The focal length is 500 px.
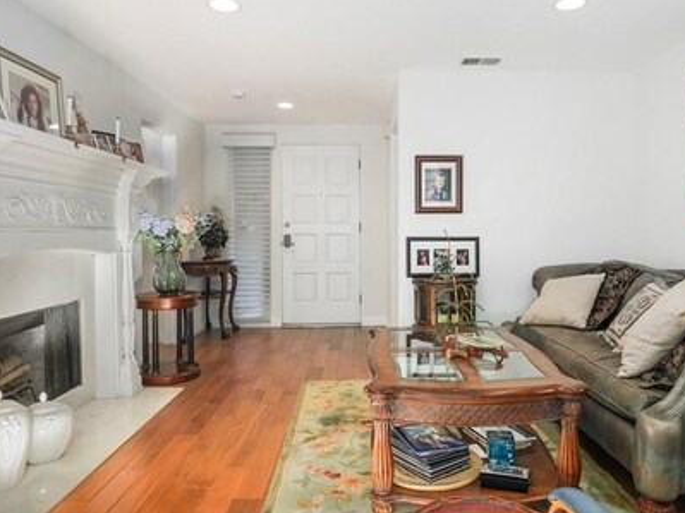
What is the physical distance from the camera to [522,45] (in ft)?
10.2

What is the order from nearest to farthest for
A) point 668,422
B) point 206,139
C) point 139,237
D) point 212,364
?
point 668,422 < point 139,237 < point 212,364 < point 206,139

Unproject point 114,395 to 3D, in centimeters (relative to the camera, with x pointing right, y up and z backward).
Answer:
(-149, -90, -347)

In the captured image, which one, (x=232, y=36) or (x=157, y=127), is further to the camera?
(x=157, y=127)

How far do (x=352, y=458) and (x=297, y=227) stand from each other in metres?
3.60

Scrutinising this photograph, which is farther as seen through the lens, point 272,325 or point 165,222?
point 272,325

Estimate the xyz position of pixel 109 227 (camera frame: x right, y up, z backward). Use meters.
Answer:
(-1.50, 0.20, -3.34)

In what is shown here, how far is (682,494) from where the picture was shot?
6.54 feet

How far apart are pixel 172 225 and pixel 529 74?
9.59 ft

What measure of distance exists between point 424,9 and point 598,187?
2107 millimetres

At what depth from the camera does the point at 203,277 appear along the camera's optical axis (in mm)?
5316

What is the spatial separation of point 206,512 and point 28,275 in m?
1.64

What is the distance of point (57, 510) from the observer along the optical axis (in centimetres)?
215

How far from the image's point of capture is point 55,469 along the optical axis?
2505 mm

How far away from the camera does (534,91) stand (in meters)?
3.72

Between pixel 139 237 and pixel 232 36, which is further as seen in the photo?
pixel 139 237

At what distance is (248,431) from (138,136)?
8.14 feet

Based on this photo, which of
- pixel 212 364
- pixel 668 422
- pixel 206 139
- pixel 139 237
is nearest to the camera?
pixel 668 422

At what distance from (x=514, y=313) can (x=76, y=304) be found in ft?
10.0

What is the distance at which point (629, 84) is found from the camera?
12.0 ft

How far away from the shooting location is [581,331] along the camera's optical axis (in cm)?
300

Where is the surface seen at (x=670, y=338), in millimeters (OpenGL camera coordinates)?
(1427, -356, -2092)

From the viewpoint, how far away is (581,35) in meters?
2.92
